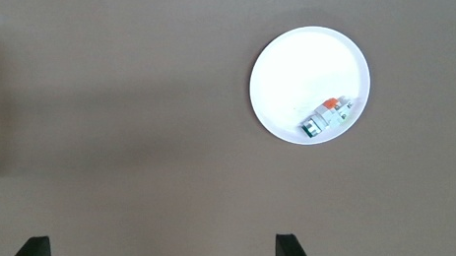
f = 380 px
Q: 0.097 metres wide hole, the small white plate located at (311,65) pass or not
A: no
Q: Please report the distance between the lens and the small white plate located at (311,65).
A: ~0.597 metres
